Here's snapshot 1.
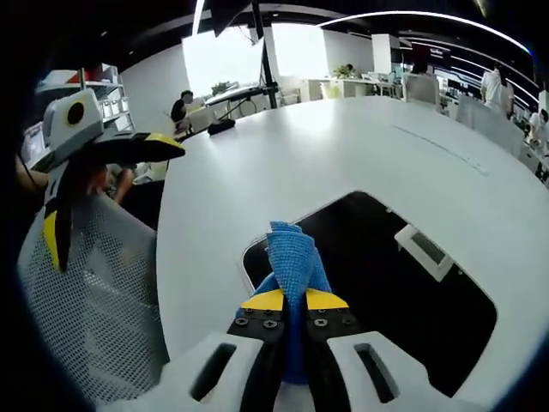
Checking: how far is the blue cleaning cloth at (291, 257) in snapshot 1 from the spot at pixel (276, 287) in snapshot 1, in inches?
Roughly 1.1 in.
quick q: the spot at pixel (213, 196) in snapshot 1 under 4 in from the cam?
Nope
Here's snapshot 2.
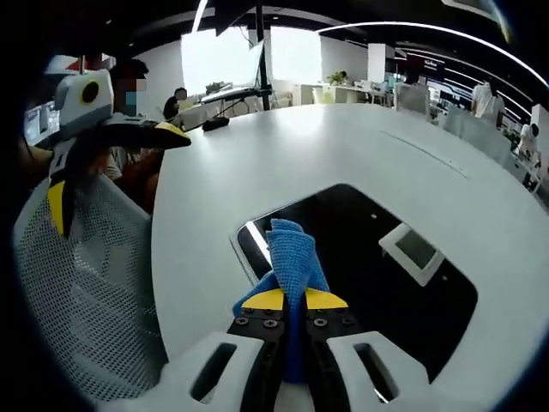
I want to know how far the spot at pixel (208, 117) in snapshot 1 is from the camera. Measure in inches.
I'd estimate 86.6 in.
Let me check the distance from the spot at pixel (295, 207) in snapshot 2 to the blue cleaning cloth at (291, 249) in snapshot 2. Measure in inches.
Roughly 3.8 in.
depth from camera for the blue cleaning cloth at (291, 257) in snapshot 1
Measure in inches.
Estimated at 4.2 in.
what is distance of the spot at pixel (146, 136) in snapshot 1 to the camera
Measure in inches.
5.3 in, roughly.
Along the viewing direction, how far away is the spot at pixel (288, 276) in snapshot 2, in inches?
The camera is 3.9 in from the spot at pixel (288, 276) in snapshot 2.
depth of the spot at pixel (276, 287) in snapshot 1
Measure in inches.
Estimated at 4.5 in.
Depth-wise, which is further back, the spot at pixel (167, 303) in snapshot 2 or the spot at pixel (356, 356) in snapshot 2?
The spot at pixel (167, 303) in snapshot 2 is further.
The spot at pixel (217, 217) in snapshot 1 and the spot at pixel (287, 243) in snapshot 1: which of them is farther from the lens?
That's the spot at pixel (217, 217) in snapshot 1.
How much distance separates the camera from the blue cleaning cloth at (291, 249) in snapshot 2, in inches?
The blue cleaning cloth at (291, 249) in snapshot 2 sits about 4.3 in away.
